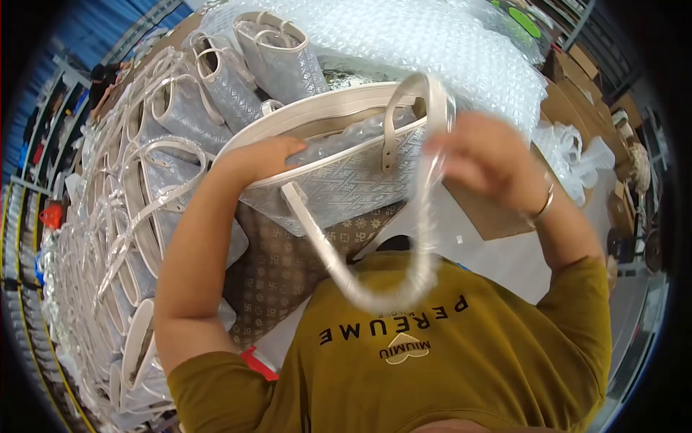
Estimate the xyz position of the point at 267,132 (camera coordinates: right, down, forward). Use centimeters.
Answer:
(-10.8, -13.5, 30.9)

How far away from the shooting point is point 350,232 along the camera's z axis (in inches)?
19.98

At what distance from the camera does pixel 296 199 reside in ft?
0.83

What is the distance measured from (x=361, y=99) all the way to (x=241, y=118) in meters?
0.36

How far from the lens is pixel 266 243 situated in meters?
0.53

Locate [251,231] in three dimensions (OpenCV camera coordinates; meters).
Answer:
(-0.218, 0.027, 0.535)

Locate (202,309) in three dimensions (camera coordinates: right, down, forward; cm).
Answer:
(-14.3, 9.3, 19.1)

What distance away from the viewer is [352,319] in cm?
21.4

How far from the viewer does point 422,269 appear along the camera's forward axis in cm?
15.8

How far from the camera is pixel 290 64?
35.0cm

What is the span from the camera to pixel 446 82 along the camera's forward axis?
15.28 inches

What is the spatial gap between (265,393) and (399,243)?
0.60m

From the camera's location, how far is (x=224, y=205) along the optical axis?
0.714 ft

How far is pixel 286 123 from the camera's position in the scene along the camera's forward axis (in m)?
0.31
